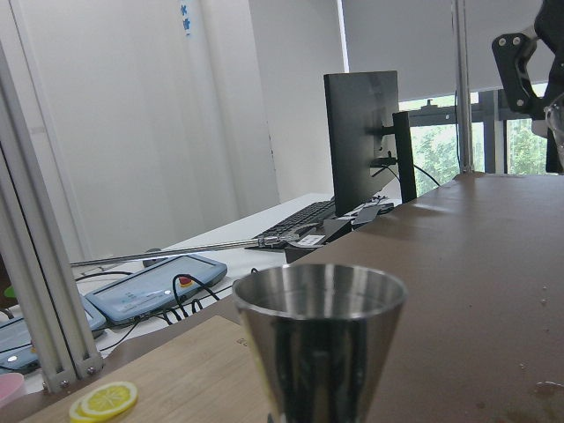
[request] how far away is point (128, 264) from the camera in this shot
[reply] 1.254 m
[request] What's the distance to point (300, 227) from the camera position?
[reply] 1.102 m
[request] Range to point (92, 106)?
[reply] 2.369 m
